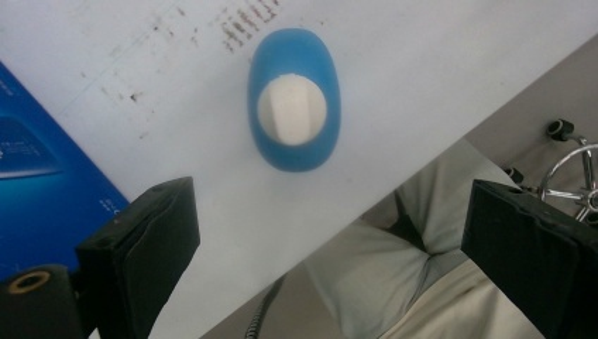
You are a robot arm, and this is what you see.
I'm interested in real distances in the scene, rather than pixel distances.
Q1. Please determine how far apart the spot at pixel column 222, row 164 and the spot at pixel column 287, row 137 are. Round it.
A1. Just about 22 centimetres.

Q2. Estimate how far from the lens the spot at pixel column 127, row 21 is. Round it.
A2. Its depth is about 32 centimetres.

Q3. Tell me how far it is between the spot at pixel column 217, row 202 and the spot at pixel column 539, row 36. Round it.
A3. 38 centimetres or so.

